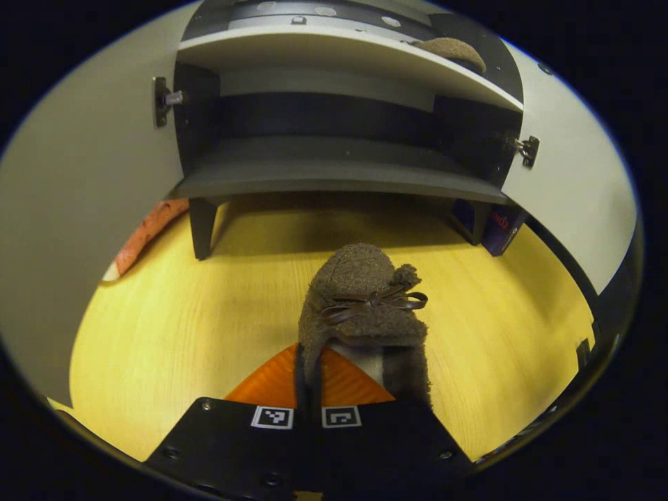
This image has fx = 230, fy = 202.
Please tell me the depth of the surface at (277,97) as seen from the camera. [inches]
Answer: About 12.4 inches
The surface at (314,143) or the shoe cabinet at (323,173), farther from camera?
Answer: The surface at (314,143)
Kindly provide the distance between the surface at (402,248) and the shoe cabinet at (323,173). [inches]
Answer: About 6.9 inches
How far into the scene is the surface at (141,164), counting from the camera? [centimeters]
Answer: About 9.9 centimeters
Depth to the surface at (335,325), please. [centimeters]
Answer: About 12.1 centimeters
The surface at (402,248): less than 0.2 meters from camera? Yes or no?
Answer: No
